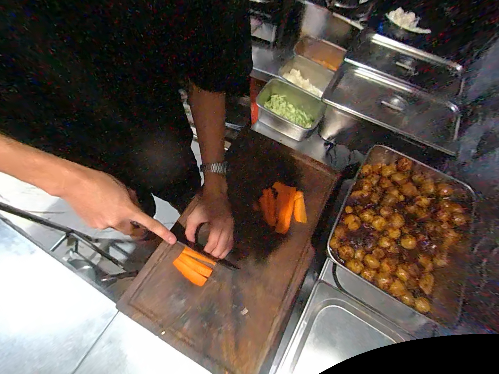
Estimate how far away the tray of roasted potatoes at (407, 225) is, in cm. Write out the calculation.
Edges: (337, 214), (468, 276)
True size: about 25.2 cm
Apparent size = sqrt((468 - 337)^2 + (276 - 214)^2) = 145 px
Focal length: about 210 px
Depth = focal length * true size / apparent size = 210 * 25.2 / 145 = 36.5 cm
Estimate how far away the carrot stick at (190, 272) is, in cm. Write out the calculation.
Edges: (173, 261), (204, 284)
True size: about 7.7 cm
Apparent size = sqrt((204 - 173)^2 + (284 - 261)^2) = 39 px
Depth = focal length * true size / apparent size = 210 * 7.7 / 39 = 41.5 cm
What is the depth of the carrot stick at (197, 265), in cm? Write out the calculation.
Edges: (179, 255), (210, 274)
True size: about 7.5 cm
Apparent size = sqrt((210 - 179)^2 + (274 - 255)^2) = 36 px
Depth = focal length * true size / apparent size = 210 * 7.5 / 36 = 43.8 cm
